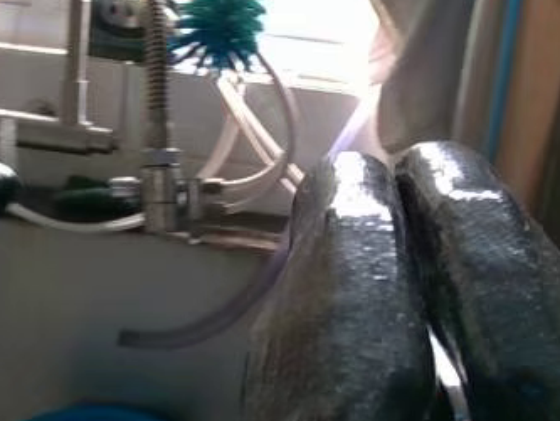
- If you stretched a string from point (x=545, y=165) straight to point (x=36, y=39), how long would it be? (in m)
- 0.472 metres
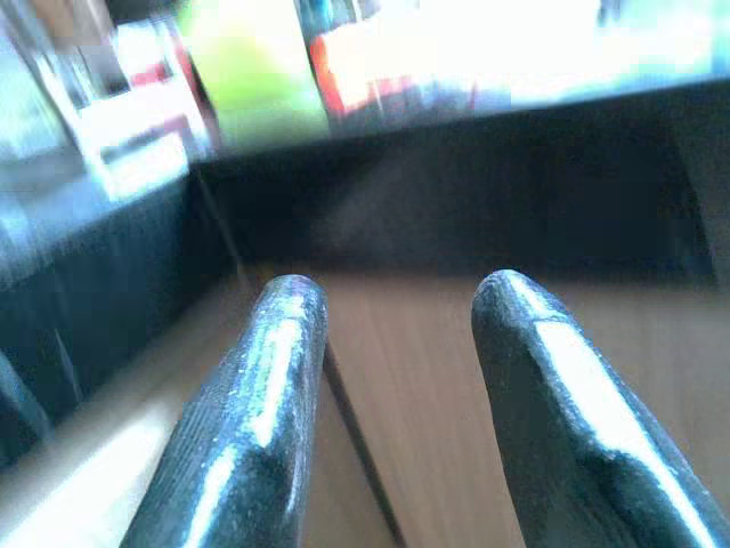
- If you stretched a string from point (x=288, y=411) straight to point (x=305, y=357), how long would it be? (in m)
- 0.011 metres
